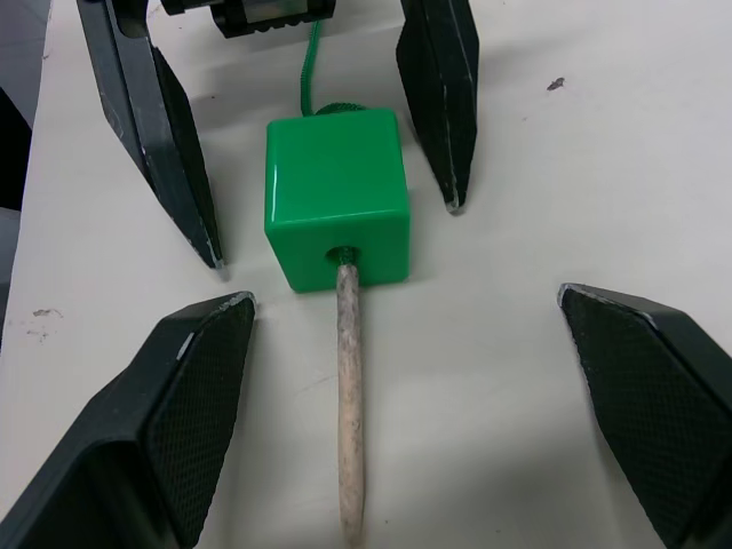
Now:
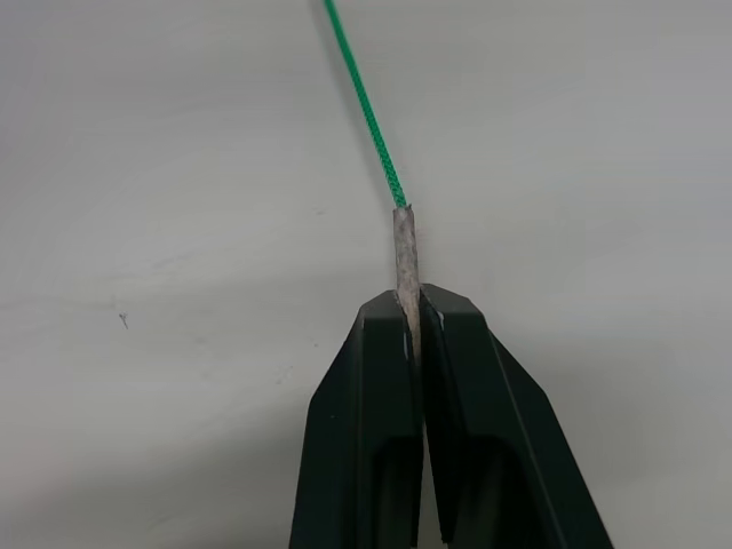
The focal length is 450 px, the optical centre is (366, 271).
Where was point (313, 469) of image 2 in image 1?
on the gripper
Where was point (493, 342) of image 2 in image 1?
on the gripper
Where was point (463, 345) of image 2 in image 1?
on the gripper
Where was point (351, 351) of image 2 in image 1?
on the gripper
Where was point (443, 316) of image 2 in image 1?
on the gripper
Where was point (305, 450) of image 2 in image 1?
on the gripper
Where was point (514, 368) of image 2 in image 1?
on the gripper
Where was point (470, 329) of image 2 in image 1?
on the gripper
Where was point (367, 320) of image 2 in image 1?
on the gripper
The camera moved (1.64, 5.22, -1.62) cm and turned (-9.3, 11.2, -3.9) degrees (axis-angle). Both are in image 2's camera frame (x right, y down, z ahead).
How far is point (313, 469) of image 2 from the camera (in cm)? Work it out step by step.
Same point in image 1: it moves with the camera, so can't triangulate
Estimated depth ≈ 6.0 cm
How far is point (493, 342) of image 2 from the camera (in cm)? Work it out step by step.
Same point in image 1: it moves with the camera, so can't triangulate
Estimated depth ≈ 7.1 cm
